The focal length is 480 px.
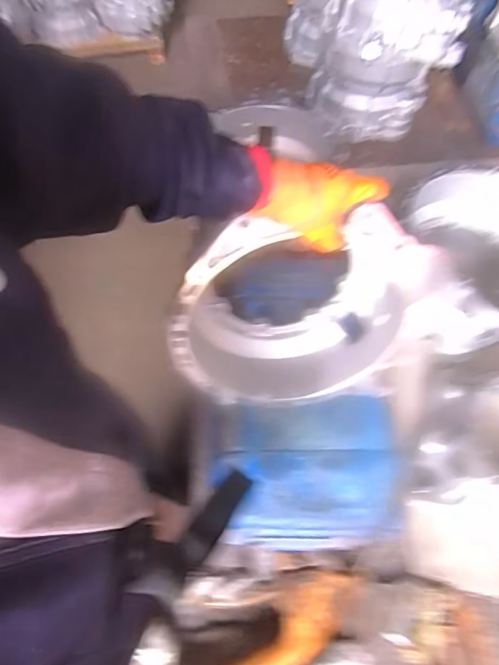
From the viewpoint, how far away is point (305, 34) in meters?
1.55

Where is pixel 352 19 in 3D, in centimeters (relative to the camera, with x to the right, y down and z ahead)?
(26.0, -80.3, 115.3)

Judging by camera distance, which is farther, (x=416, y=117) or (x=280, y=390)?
(x=416, y=117)

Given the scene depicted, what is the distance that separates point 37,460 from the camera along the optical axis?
20.3 cm

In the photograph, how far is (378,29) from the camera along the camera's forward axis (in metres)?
1.13

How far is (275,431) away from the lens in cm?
71.7

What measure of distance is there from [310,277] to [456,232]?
42.9cm

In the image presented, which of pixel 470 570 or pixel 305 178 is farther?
pixel 470 570

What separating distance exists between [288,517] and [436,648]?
35.8cm

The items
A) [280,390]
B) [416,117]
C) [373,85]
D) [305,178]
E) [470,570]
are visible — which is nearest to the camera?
[305,178]

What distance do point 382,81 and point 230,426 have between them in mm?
1039

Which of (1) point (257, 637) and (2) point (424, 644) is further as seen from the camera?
(2) point (424, 644)

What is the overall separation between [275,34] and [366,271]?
1364 millimetres

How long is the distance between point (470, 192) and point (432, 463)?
1.809 ft

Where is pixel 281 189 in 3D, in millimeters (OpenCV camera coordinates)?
(30, -137, 437)

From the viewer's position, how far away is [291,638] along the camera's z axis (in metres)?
0.34

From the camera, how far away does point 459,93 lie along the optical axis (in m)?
1.44

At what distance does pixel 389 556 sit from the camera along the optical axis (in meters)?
0.89

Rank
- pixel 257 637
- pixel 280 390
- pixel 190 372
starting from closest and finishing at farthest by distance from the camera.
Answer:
pixel 257 637
pixel 190 372
pixel 280 390

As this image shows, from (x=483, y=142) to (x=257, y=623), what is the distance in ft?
4.63

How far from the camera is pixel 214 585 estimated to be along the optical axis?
33.8cm

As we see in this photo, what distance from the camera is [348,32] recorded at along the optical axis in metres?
1.17

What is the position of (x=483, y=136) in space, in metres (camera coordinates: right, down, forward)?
(0.677, -0.577, 1.362)
